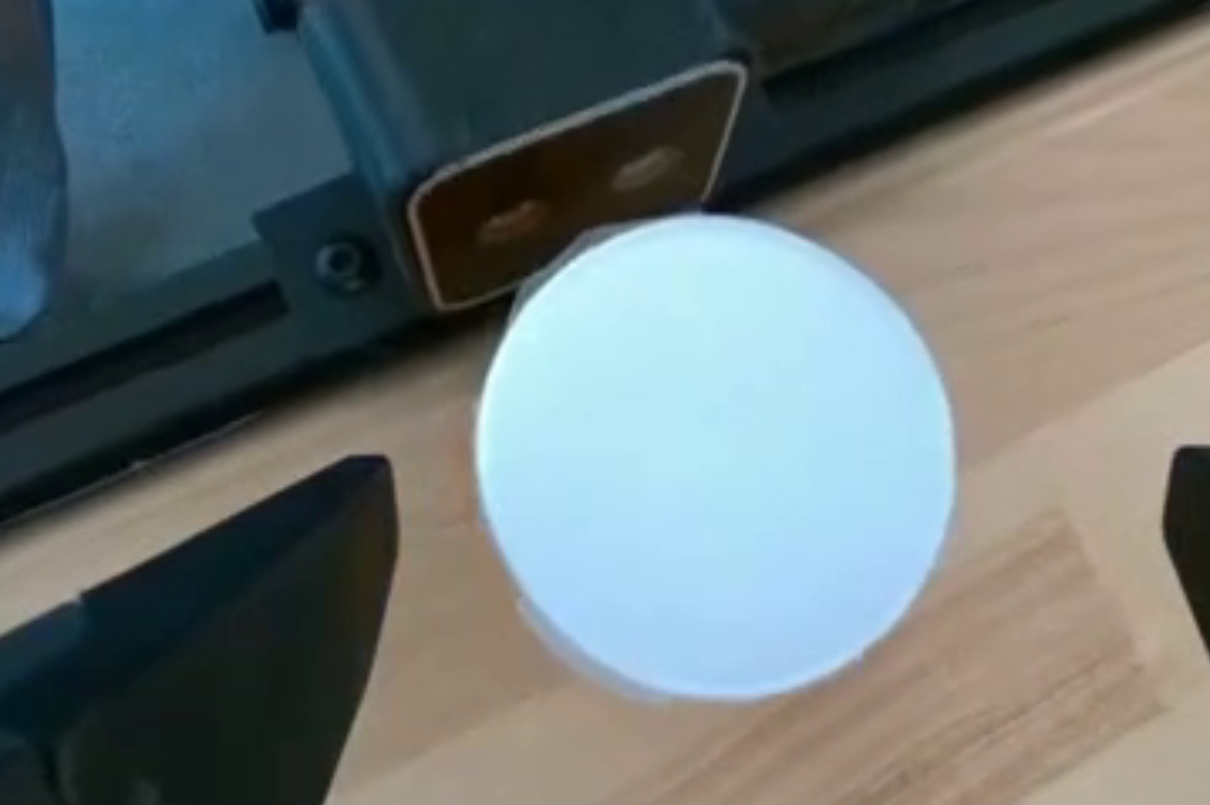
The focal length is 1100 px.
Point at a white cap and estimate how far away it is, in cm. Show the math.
Location: (712, 415)
Edge pixels: (714, 217), (714, 698)
Size in the image = 698 − 217 = 481 px
Real size ≈ 4.6 cm
Distance = focal length × real size / size in the image = 1100 × 4.6 / 481 = 10.5 cm
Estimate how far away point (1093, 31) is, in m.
0.20
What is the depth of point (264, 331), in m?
0.16
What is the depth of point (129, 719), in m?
0.07
